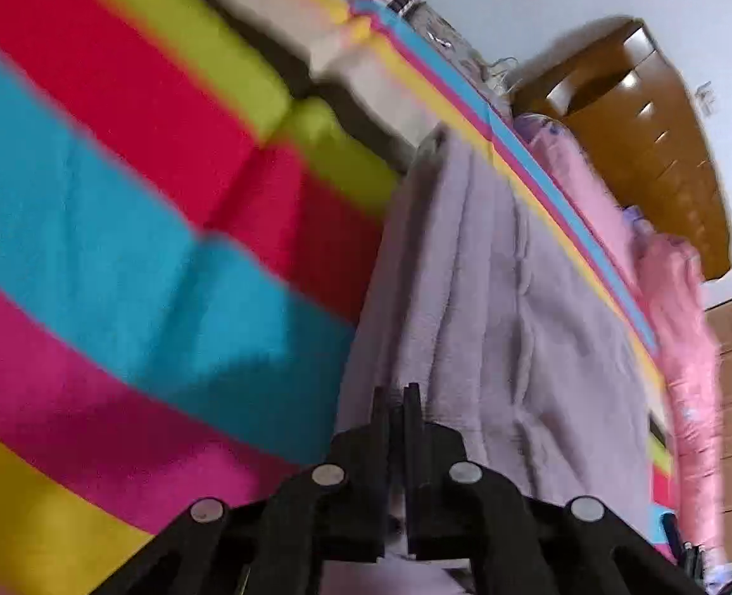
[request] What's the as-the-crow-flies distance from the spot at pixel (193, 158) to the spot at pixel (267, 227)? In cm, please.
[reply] 4.5 cm
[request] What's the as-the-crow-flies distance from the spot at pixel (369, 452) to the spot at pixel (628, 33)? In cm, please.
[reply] 168.8 cm
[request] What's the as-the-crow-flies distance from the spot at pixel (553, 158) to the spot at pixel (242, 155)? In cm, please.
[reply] 121.8 cm
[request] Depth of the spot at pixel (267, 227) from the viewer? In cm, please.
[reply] 16.2 cm
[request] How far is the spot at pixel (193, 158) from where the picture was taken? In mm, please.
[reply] 145 mm
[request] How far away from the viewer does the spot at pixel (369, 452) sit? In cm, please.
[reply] 9.0 cm
